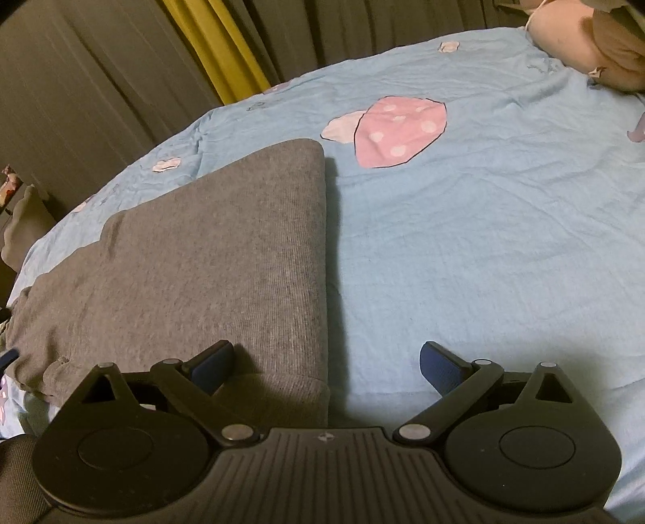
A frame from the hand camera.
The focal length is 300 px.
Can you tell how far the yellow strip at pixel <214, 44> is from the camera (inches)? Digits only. 31.8
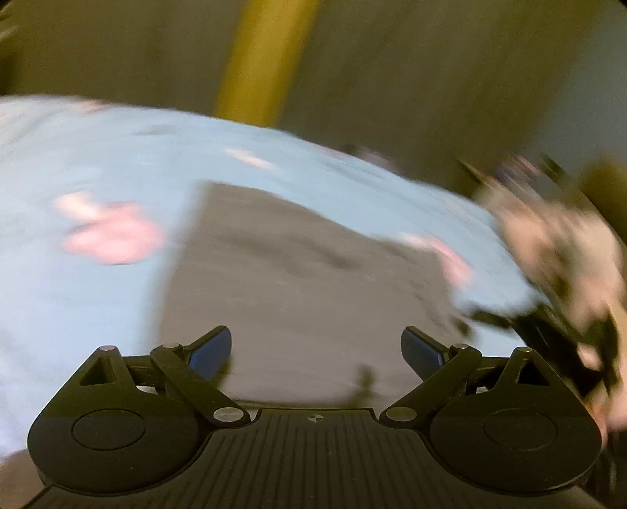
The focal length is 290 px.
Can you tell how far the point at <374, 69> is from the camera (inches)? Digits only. 40.3
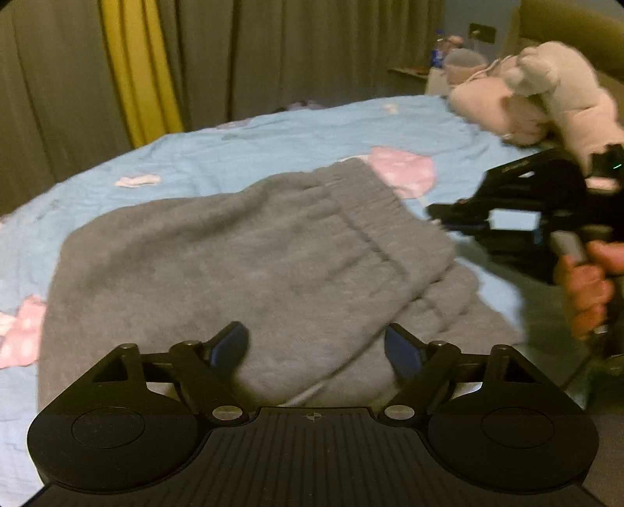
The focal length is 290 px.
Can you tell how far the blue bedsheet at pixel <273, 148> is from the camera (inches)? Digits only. 15.5
